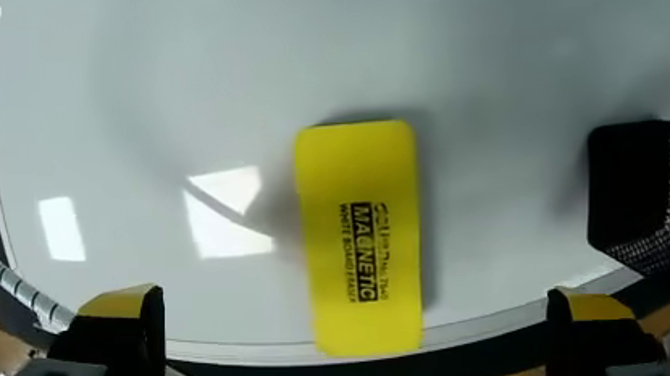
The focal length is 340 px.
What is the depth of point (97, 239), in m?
0.168
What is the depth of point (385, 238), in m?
0.137
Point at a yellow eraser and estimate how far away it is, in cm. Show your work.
Position in the image: (355, 170)
Edge pixels: (305, 243), (419, 235)
Size in the image = sqrt((419 - 305)**2 + (243 - 235)**2) = 114 px
Real size ~ 4.8 cm
Distance = focal length * real size / size in the image = 340 * 4.8 / 114 = 14.3 cm
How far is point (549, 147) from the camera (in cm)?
15.8
